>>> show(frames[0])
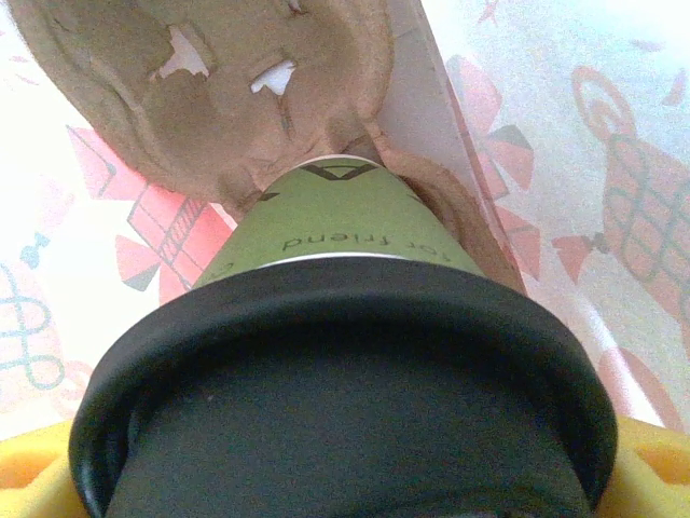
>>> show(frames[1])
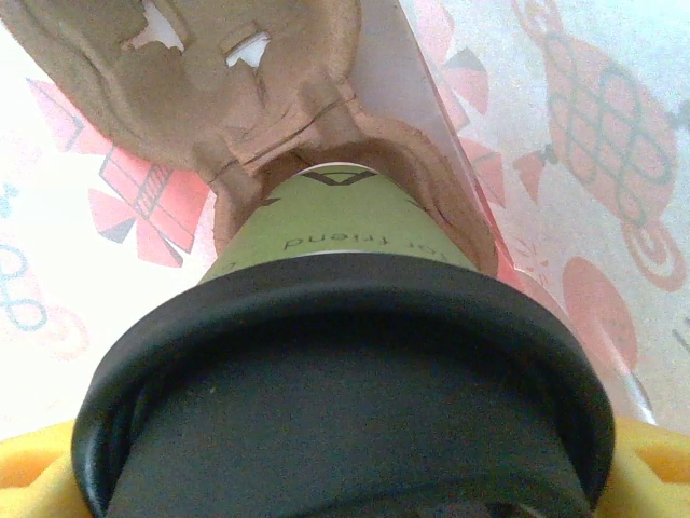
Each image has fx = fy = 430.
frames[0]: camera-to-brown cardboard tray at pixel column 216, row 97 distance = 0.152 meters
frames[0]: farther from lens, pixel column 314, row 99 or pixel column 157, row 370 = pixel column 314, row 99
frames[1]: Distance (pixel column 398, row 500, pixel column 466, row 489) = 0.010 meters
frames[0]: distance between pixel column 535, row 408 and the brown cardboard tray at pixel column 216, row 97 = 0.140 meters
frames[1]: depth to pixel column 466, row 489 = 0.052 meters
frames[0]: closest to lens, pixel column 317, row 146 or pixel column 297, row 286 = pixel column 297, row 286
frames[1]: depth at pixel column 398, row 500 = 0.049 meters
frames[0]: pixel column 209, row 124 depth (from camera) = 0.158 meters
